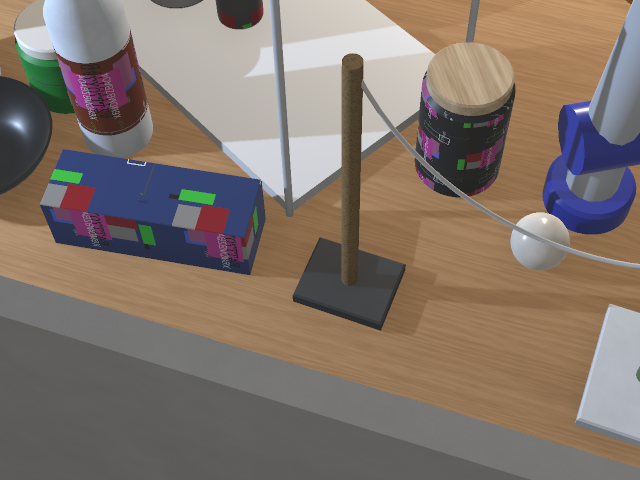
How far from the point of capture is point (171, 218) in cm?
100.4

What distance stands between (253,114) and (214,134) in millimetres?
49

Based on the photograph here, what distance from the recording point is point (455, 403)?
972 millimetres

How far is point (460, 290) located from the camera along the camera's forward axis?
1.037m

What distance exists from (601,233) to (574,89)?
0.194 metres

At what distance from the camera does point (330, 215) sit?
108.7 cm

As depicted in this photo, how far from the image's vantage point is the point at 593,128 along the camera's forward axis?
964 mm

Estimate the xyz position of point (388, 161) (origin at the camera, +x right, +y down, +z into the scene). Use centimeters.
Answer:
(7.3, -8.3, 112.3)

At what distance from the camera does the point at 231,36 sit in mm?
1203

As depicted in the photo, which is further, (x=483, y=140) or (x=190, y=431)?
(x=483, y=140)

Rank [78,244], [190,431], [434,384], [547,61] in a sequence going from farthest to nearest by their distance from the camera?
[547,61], [78,244], [434,384], [190,431]

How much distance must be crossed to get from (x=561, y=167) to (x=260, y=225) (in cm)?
31.1

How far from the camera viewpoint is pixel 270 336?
1.013m

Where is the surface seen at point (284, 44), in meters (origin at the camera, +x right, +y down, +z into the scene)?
(-0.040, -0.221, 1.195)

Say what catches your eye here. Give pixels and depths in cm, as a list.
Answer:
- box [155,211]: 100.8 cm
- ball [536,250]: 100.7 cm

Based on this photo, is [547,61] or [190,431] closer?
[190,431]

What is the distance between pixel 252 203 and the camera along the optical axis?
1.012 m

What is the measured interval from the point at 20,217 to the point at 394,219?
0.386m
